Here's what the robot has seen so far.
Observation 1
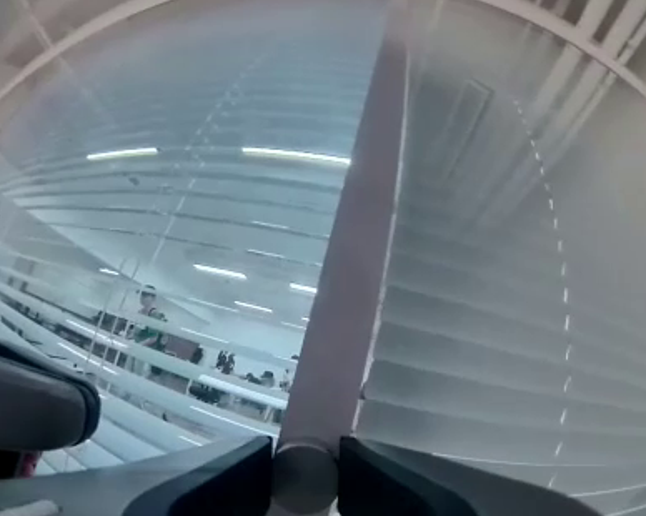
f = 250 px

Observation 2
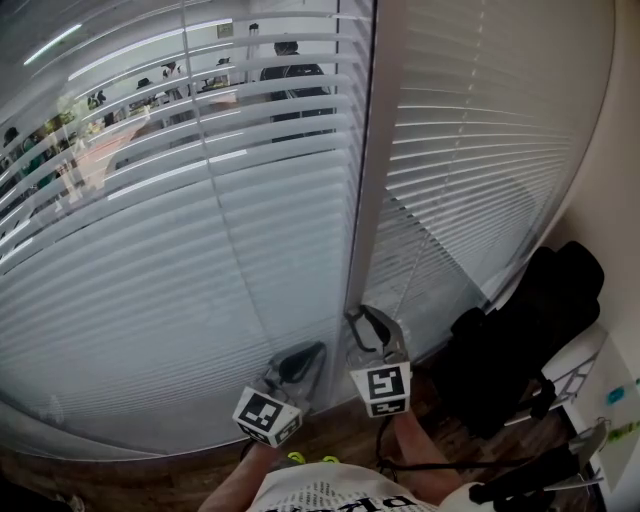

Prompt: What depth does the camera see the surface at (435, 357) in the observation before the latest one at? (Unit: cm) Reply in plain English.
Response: The surface at (435, 357) in the observation before the latest one sits about 14.0 centimeters away.

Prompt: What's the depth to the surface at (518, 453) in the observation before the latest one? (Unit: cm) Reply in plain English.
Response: The surface at (518, 453) in the observation before the latest one sits about 10.9 centimeters away.

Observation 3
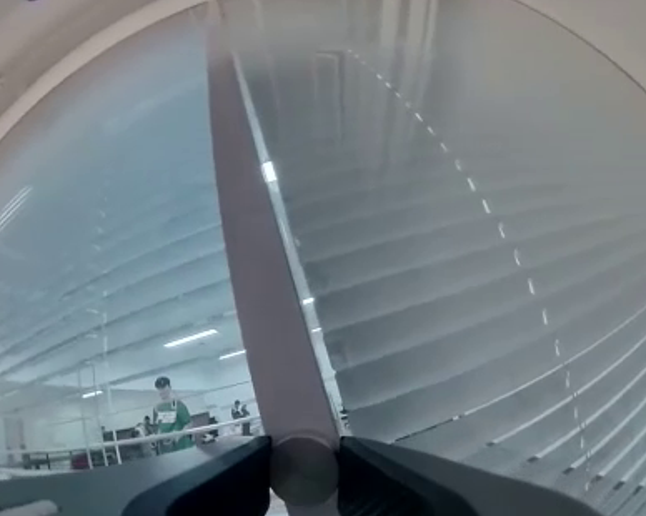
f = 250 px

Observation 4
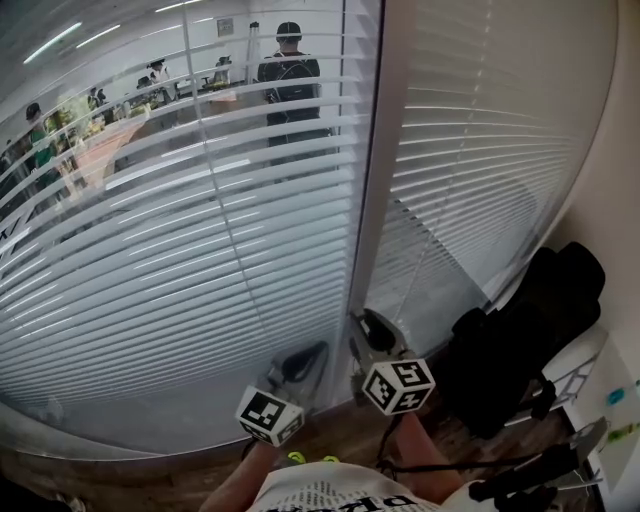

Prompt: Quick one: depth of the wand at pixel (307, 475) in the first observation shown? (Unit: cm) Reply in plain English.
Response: That's 7.8 centimeters.

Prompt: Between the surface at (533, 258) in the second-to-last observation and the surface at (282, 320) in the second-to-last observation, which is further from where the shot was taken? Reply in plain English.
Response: The surface at (533, 258) in the second-to-last observation sits farther back.

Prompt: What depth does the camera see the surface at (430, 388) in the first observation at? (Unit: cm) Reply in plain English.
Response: It's 13.1 centimeters away.

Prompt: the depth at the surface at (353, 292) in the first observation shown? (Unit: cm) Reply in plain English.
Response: I'd estimate 12.1 centimeters.

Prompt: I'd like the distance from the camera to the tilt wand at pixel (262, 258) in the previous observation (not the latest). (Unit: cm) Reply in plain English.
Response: It's about 12.4 centimeters away.

